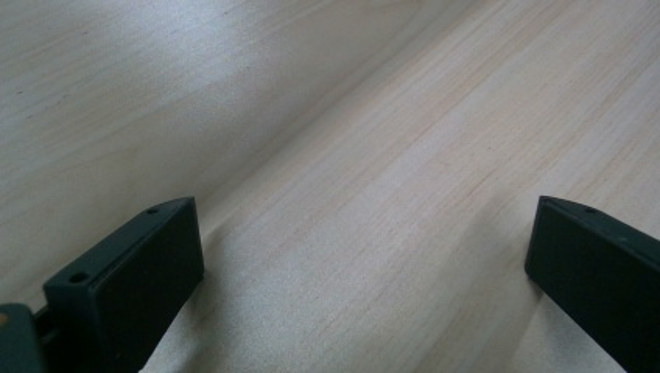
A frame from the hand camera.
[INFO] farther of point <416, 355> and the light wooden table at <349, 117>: The light wooden table at <349, 117>.
